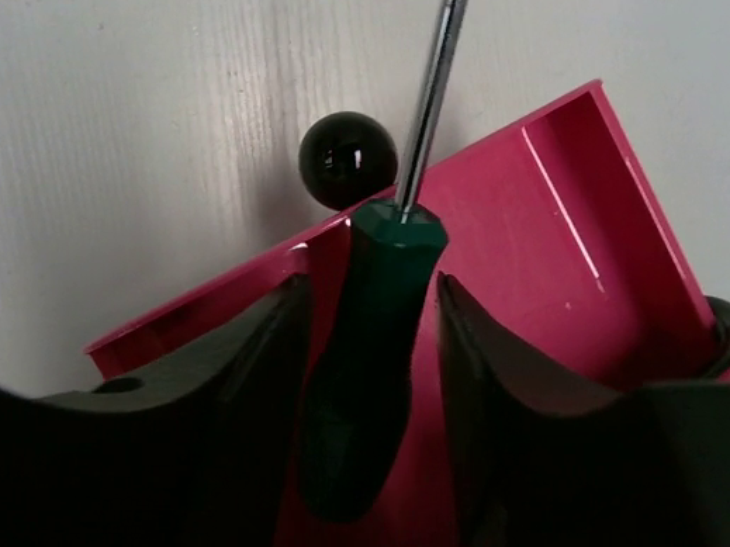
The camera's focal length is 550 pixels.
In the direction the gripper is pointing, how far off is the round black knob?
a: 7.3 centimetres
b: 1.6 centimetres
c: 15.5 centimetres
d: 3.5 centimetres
d
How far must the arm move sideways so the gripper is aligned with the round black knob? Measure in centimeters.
left by 0.8 centimetres
